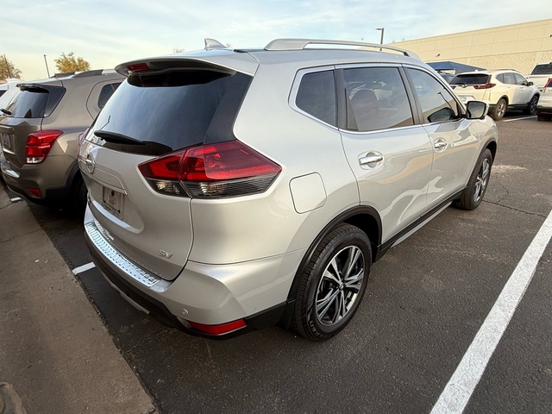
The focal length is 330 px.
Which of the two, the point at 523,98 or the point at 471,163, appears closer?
the point at 471,163

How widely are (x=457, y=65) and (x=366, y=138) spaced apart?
3419cm

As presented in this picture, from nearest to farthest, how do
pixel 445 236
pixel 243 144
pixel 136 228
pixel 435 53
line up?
pixel 243 144 → pixel 136 228 → pixel 445 236 → pixel 435 53

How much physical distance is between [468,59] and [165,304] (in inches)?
1882

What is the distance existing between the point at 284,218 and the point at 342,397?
1.08 m

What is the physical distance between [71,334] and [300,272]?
1.78 m

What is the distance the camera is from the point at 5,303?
2746 mm

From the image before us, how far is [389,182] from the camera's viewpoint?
2293 millimetres

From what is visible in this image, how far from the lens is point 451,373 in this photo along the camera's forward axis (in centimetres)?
197

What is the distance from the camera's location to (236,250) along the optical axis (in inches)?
61.0

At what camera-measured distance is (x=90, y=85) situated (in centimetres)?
405

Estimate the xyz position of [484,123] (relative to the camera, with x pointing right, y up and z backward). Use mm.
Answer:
(2397, 958, -3832)

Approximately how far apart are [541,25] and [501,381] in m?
44.1

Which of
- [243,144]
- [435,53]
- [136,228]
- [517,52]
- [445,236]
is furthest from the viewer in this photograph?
[435,53]

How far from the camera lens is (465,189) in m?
3.84

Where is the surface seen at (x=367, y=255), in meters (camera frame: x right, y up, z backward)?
(0.64, -0.34, -2.33)

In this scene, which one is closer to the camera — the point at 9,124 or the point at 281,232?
the point at 281,232

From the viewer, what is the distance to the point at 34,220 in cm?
438

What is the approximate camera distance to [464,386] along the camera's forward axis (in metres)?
1.88

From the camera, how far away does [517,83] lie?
40.5ft

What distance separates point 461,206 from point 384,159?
2.55m

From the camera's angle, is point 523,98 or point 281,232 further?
point 523,98

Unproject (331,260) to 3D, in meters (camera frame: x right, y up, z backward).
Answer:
(0.34, -0.32, -2.02)
